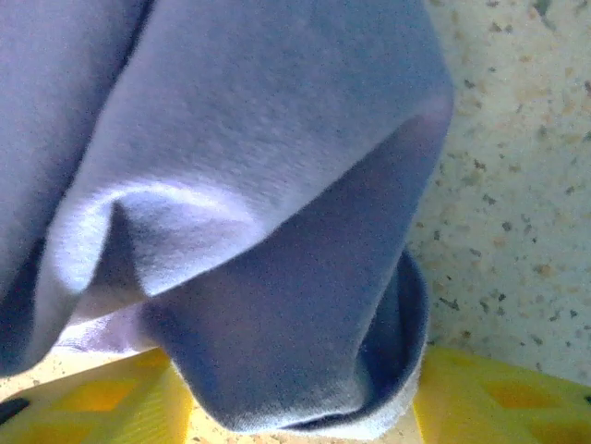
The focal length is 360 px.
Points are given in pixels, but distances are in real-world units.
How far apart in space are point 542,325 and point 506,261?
1.8cm

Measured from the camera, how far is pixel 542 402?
65mm

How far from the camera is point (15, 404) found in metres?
0.062

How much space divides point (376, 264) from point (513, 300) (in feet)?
0.137

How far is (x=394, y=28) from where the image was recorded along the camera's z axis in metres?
0.064

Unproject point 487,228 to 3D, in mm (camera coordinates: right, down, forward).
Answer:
(44, 1, 84)

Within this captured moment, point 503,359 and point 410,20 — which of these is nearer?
point 410,20

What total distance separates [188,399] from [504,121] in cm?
9.9

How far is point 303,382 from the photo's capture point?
6.6cm

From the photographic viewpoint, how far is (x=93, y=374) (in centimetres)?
7.3

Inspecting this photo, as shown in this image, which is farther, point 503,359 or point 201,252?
point 503,359

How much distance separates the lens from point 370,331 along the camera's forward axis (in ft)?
0.255

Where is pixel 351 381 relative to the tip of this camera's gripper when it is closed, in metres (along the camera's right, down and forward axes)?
(0.009, -0.006, -0.026)

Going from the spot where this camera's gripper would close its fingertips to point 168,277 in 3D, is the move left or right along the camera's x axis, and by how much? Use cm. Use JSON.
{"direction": "left", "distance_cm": 2.6}

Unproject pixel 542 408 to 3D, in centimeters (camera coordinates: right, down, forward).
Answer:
(4.2, 3.1, 6.1)

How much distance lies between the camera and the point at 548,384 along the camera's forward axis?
0.067 m

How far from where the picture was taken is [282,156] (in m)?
0.061

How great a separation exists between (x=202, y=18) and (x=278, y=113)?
2.1cm

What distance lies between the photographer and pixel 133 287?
7.0 centimetres

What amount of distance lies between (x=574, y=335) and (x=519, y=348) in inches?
0.50

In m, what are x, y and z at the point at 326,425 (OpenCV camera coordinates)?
(0.006, 0.040, 0.073)

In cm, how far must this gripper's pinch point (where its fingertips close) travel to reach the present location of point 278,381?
2.7

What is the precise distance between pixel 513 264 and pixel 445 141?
1.30 inches
